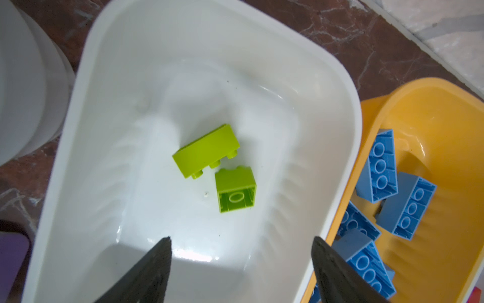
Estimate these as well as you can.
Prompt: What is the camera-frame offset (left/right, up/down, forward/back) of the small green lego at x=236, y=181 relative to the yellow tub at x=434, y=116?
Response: 181 mm left, 54 mm down and 10 mm back

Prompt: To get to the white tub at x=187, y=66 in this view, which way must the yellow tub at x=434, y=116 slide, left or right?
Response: left

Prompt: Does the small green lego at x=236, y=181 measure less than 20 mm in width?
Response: no

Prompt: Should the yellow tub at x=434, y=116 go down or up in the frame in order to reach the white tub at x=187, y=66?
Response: up

